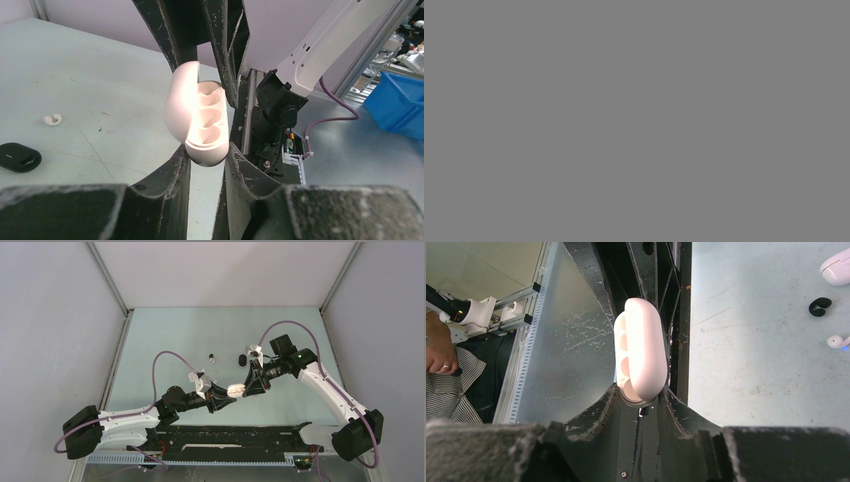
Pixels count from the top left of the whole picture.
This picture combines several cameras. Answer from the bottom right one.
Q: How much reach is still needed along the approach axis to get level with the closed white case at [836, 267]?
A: 20.3 centimeters.
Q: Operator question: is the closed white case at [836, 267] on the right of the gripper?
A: Yep.
